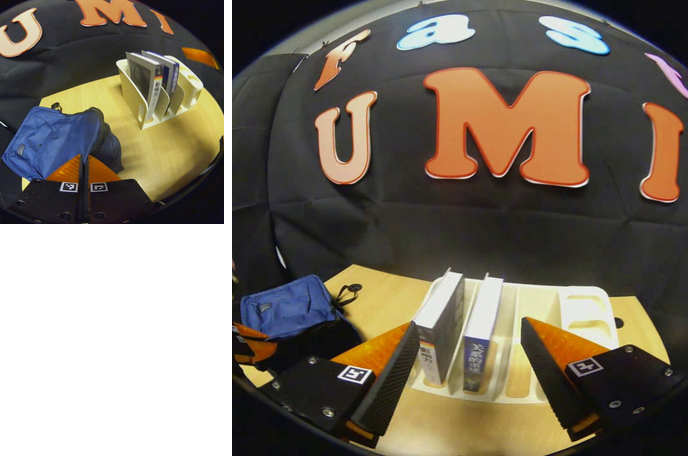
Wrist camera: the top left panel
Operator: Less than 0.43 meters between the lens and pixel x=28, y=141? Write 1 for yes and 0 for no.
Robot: 1
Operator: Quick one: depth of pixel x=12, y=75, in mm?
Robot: About 307 millimeters.
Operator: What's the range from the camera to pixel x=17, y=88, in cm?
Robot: About 39 centimeters.
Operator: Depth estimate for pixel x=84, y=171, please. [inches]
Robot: About 4 inches.
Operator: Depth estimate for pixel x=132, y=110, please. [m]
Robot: About 0.41 meters.
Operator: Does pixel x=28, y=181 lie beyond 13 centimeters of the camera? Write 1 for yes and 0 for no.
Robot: 1
